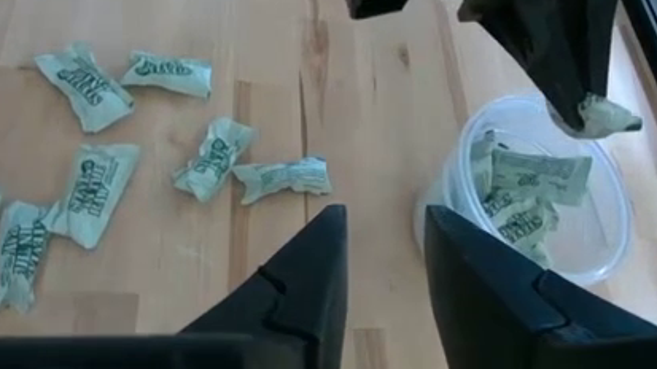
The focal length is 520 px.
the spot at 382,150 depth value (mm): 346
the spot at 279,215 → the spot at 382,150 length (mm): 87
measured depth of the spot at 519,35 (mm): 231
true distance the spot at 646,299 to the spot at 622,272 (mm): 25
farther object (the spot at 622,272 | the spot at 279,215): spot at 622,272
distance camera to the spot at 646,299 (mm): 367
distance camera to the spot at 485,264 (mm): 78
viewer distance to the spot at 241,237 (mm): 292
